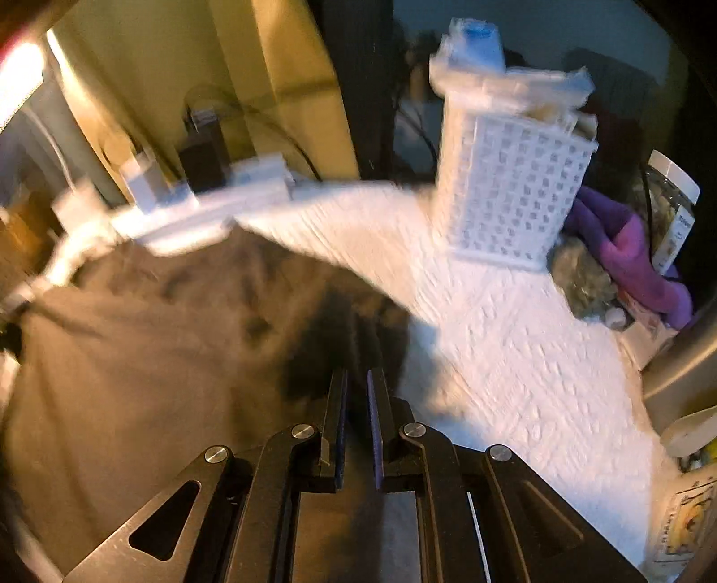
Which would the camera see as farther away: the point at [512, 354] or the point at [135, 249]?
the point at [135, 249]

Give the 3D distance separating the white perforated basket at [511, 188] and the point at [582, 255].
0.081 m

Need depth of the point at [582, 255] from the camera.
0.151 m

